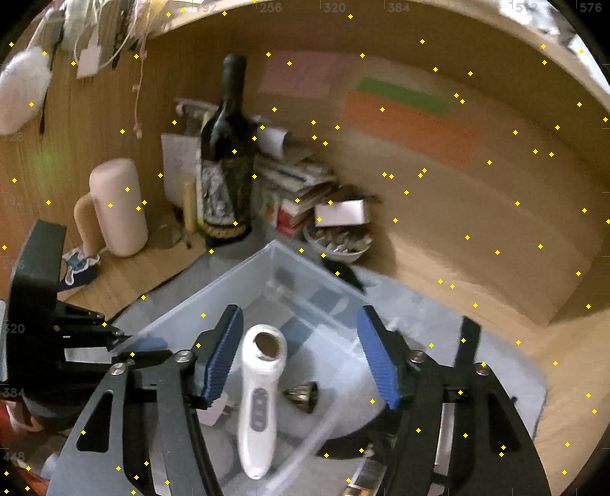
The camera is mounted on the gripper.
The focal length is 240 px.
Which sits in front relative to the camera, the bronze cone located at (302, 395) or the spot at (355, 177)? bronze cone located at (302, 395)
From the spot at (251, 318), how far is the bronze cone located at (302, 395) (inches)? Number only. 4.6
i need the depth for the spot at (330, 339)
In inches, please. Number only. 10.4
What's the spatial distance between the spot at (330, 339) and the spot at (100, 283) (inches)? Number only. 13.7
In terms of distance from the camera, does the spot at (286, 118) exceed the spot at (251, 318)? yes
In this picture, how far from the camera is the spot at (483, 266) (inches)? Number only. 11.9
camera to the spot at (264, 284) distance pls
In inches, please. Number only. 11.5
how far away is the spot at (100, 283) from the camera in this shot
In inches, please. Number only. 10.5
